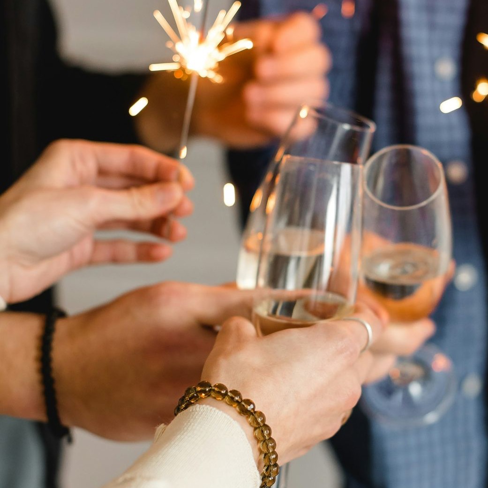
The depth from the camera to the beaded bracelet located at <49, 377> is 57 centimeters.
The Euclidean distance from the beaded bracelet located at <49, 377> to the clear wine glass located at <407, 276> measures 24 centimeters.
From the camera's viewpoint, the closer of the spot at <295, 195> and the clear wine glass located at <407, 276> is the spot at <295, 195>.
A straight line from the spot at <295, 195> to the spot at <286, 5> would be 32 centimeters long.
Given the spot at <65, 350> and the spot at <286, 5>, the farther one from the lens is the spot at <286, 5>.
